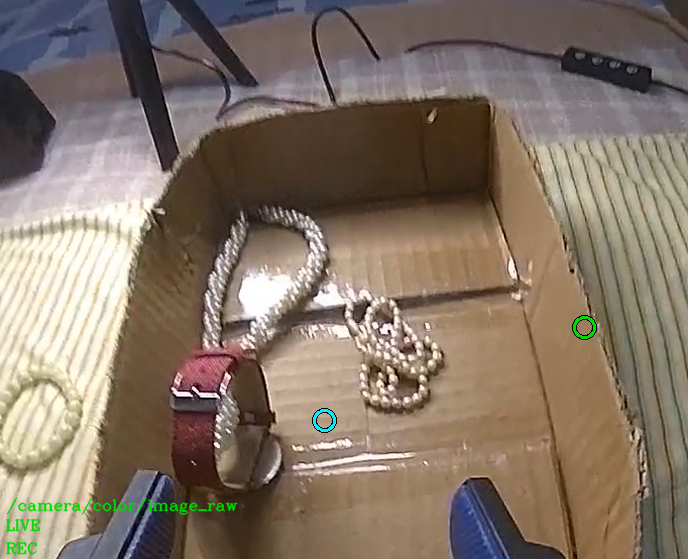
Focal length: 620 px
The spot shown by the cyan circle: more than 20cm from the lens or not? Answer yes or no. Yes
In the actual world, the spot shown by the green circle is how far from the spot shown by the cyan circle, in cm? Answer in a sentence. It comes to 11.7cm.
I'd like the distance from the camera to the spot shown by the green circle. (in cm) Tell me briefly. Estimated at 21.4cm.
